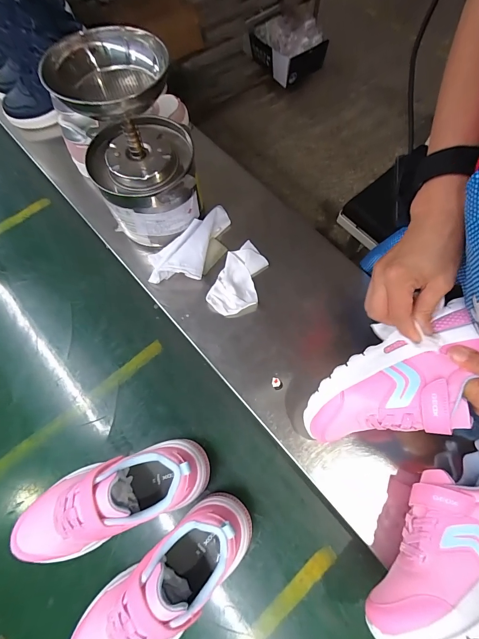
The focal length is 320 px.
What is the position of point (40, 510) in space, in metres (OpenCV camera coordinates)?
(-0.230, 0.222, 0.369)

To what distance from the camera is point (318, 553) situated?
0.37m

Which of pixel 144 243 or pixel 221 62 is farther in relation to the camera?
pixel 221 62

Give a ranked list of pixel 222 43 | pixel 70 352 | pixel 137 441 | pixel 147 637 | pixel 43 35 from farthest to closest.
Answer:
pixel 222 43 → pixel 43 35 → pixel 70 352 → pixel 137 441 → pixel 147 637

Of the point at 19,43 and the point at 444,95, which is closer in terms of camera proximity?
the point at 444,95

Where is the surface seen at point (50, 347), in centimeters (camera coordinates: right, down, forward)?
(-28.3, 4.3, 49.0)

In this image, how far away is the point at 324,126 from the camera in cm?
158.4

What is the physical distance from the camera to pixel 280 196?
1.42 meters

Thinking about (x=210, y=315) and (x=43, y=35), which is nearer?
(x=210, y=315)

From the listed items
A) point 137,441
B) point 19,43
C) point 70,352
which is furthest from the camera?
point 19,43

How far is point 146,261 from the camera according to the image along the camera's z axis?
50.7 cm

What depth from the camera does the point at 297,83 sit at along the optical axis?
1616mm

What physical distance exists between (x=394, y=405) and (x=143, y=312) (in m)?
0.37

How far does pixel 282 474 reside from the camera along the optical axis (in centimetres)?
40.5

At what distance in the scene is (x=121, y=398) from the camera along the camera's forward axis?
0.45m

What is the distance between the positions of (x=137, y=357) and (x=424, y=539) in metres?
0.41

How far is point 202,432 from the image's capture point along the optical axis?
428mm

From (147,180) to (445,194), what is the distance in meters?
0.34

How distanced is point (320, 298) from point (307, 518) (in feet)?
0.98

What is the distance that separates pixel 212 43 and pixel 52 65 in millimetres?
1451

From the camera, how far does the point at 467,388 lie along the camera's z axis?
29.2 cm

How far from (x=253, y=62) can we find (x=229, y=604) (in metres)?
2.03

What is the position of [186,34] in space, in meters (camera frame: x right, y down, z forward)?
(-0.191, -1.035, 1.225)
